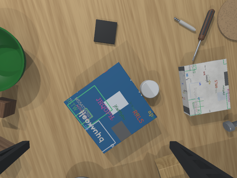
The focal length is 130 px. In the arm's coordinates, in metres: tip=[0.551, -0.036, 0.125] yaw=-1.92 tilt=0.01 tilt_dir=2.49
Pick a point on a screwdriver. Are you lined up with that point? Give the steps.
Screwdriver: at (204, 28)
Spot straight below the gripper: (110, 100)
Gap right in the image ≈ 0.197 m
Gap up in the image ≈ 0.149 m
Image right, in the arm's axes = (cos(yaw), sin(yaw)) = (cos(-1.92), sin(-1.92)) = (-0.342, -0.940)
Image up, in the arm's axes = (-sin(yaw), cos(yaw)) = (0.940, -0.342)
Move = gap right · image right + gap up · image up = 0.197 · (-0.342, -0.940) + 0.149 · (0.940, -0.342) = (0.073, -0.236) m
New position = tip + move = (0.551, -0.036) + (0.073, -0.236) = (0.624, -0.272) m
Length of the move = √(0.073² + (-0.236)²) = 0.247 m
Lined up (within 0.02 m)? 0.247 ≥ 0.02, so no
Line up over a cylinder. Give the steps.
Cylinder: at (149, 89)
Spot straight below the gripper: (110, 100)
Gap right in the image ≈ 0.082 m
Gap up in the image ≈ 0.020 m
Image right, in the arm's axes = (cos(yaw), sin(yaw)) = (cos(-1.92), sin(-1.92)) = (-0.342, -0.940)
Image up, in the arm's axes = (-sin(yaw), cos(yaw)) = (0.940, -0.342)
Move = gap right · image right + gap up · image up = 0.082 · (-0.342, -0.940) + 0.020 · (0.940, -0.342) = (-0.009, -0.084) m
New position = tip + move = (0.551, -0.036) + (-0.009, -0.084) = (0.542, -0.120) m
Length of the move = √((-0.009)² + (-0.084)²) = 0.084 m
Lined up before the move (within 0.02 m)? 0.084 ≥ 0.02, so no
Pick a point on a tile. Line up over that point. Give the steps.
Tile: at (105, 31)
Spot straight below the gripper: (110, 100)
Gap right in the image ≈ -0.012 m
Gap up in the image ≈ 0.142 m
Image right, in the arm's axes = (cos(yaw), sin(yaw)) = (cos(-1.92), sin(-1.92)) = (-0.342, -0.940)
Image up, in the arm's axes = (-sin(yaw), cos(yaw)) = (0.940, -0.342)
Move = gap right · image right + gap up · image up = -0.012 · (-0.342, -0.940) + 0.142 · (0.940, -0.342) = (0.138, -0.037) m
New position = tip + move = (0.551, -0.036) + (0.138, -0.037) = (0.689, -0.073) m
Length of the move = √(0.138² + (-0.037)²) = 0.143 m
Lined up before the move (within 0.02 m)? 0.143 ≥ 0.02, so no
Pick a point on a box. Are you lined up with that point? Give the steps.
Box: at (110, 108)
Spot straight below the gripper: (110, 100)
Gap right in the image ≈ 0.001 m
Gap up in the image ≈ -0.015 m
Image right, in the arm's axes = (cos(yaw), sin(yaw)) = (cos(-1.92), sin(-1.92)) = (-0.342, -0.940)
Image up, in the arm's axes = (-sin(yaw), cos(yaw)) = (0.940, -0.342)
Move = gap right · image right + gap up · image up = 0.001 · (-0.342, -0.940) + (-0.015) · (0.940, -0.342) = (-0.014, 0.004) m
New position = tip + move = (0.551, -0.036) + (-0.014, 0.004) = (0.537, -0.032) m
Length of the move = √((-0.014)² + 0.004²) = 0.015 m
Lined up (within 0.02 m)? 0.015 < 0.02, so yes
